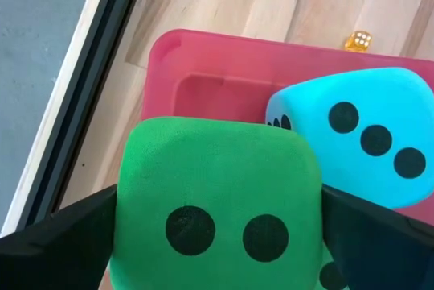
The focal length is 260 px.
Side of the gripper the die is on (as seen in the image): right
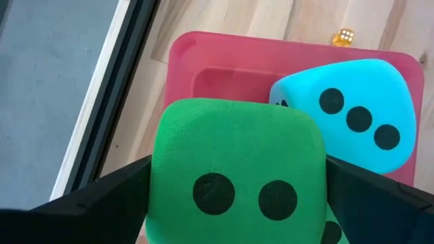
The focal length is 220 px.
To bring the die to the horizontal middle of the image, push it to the left.
